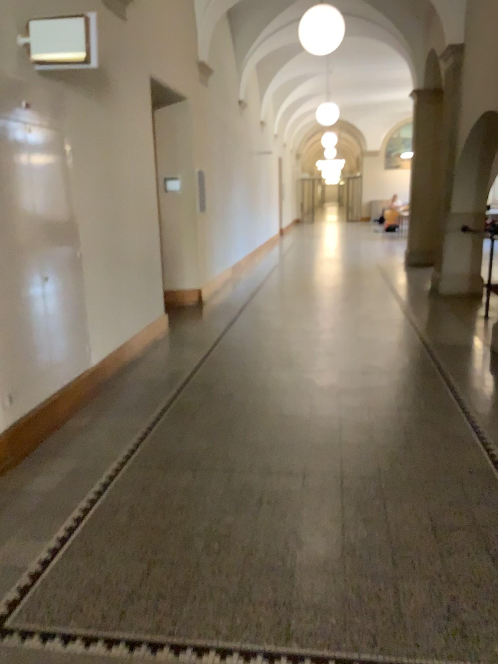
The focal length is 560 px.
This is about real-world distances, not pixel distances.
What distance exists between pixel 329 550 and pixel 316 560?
9 cm

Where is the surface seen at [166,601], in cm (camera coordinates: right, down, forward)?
(-31, 103, 208)

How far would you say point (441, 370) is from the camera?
4594 mm

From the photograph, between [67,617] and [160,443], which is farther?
[160,443]

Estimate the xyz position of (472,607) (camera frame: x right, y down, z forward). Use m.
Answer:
(0.82, 1.03, 2.04)

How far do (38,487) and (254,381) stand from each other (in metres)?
1.98

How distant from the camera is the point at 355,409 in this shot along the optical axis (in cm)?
387

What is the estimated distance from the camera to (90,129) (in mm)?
4312

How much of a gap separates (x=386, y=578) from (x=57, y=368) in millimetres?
2543

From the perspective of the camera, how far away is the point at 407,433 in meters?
3.49

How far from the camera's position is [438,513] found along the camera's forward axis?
262 centimetres

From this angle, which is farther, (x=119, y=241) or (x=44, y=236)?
(x=119, y=241)

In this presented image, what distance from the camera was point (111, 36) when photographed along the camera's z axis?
15.1 feet

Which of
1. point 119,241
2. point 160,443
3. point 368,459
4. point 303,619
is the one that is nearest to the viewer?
point 303,619

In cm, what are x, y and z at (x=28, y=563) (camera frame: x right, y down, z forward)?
(-92, 100, 234)

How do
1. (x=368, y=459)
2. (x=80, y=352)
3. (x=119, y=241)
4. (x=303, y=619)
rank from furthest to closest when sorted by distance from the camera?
(x=119, y=241) → (x=80, y=352) → (x=368, y=459) → (x=303, y=619)

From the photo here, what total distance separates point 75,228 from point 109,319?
36.6 inches

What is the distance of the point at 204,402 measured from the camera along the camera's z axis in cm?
410

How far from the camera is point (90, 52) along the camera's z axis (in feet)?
10.9

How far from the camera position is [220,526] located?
2.56 meters

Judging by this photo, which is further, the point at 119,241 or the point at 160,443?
the point at 119,241

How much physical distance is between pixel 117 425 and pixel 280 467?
3.98 feet

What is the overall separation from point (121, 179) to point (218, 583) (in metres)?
3.77
